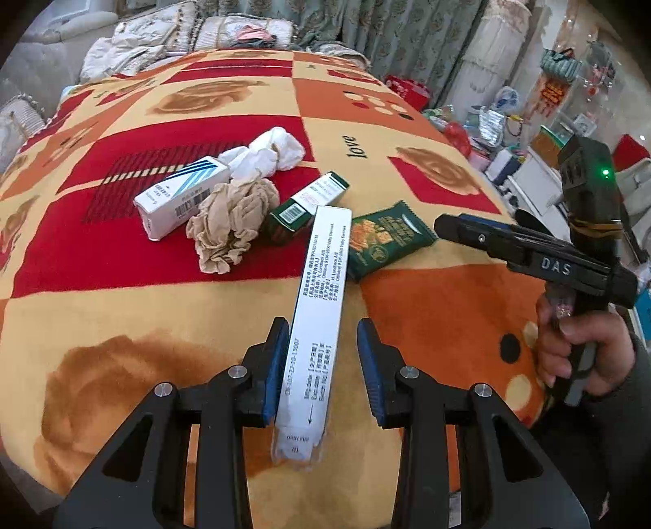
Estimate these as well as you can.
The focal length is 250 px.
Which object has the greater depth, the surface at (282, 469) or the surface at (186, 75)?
surface at (186, 75)
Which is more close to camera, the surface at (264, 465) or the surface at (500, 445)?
surface at (500, 445)
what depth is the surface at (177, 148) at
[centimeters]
22.0
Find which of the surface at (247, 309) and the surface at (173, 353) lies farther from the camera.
surface at (247, 309)
